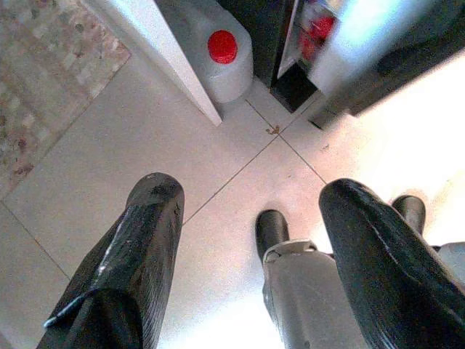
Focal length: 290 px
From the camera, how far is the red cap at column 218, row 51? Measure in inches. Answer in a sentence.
The red cap at column 218, row 51 has a depth from the camera of 17.5 in.
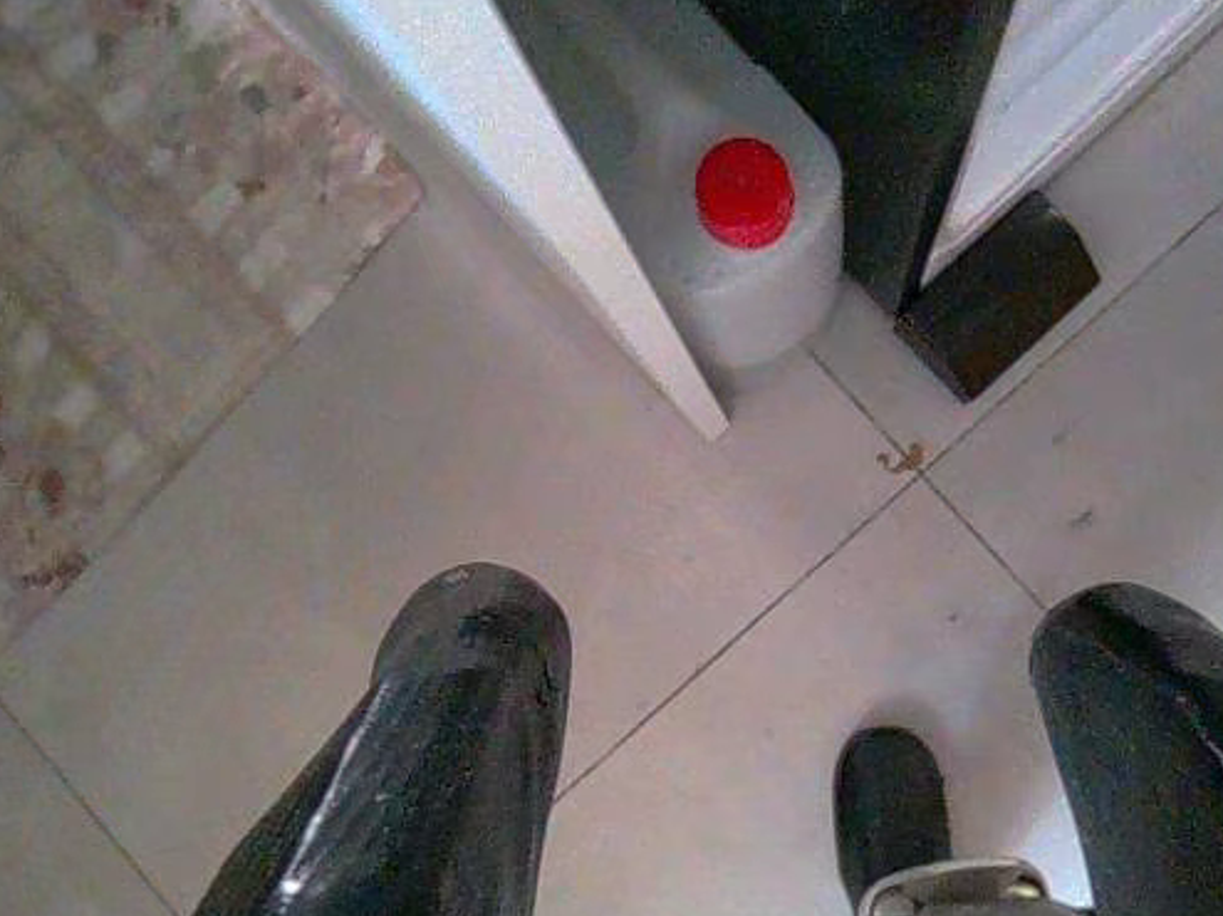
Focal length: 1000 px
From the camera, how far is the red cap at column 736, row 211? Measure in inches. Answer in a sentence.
The red cap at column 736, row 211 has a depth from the camera of 17.4 in.
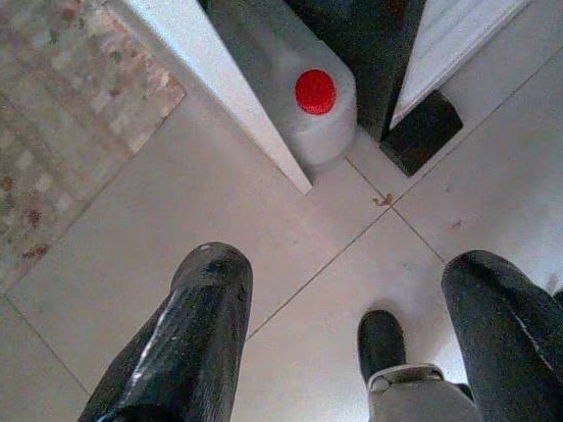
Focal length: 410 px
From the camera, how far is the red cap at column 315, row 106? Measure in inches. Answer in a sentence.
The red cap at column 315, row 106 has a depth from the camera of 17.7 in.
